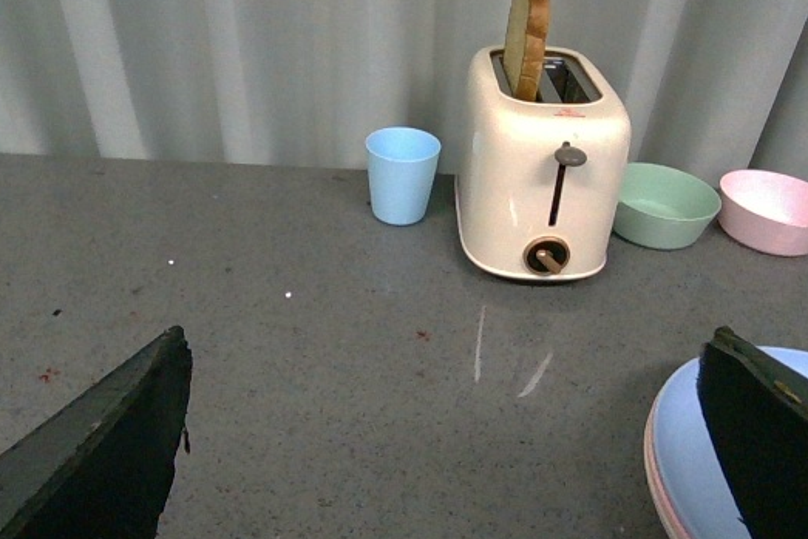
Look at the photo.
need to line up on the pink plate @ (677, 522), how much each way
15.4cm to the right; 24.8cm down.
What advance is still needed to bring the fingertips level with the pink plate @ (677, 522)?
About 13.4cm.
